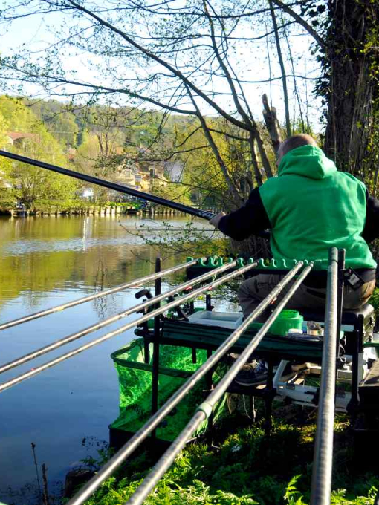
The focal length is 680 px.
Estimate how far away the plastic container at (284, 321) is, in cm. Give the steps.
Opposite edges: (270, 327), (303, 326)
Real size ≈ 18.5 cm
Apparent size = √((303 − 270)² + (327 − 326)²) = 33 px
Distance from the camera = focal length × real size ÷ apparent size = 680 × 18.5 ÷ 33 = 381.2 cm
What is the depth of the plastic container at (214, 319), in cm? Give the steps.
Opposite edges: (187, 318), (242, 321)
Real size ≈ 38.3 cm
Apparent size = √((242 − 187)² + (321 − 318)²) = 55 px
Distance from the camera = focal length × real size ÷ apparent size = 680 × 38.3 ÷ 55 = 473.5 cm
